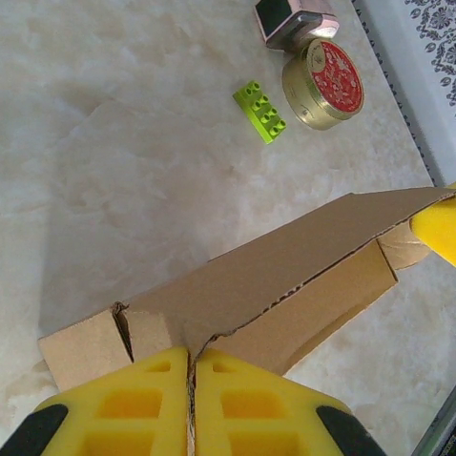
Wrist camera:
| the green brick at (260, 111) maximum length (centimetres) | 6.1 |
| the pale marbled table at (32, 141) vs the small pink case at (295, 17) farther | small pink case |
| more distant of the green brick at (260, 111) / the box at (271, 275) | green brick |
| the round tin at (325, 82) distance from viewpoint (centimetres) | 41.8 |
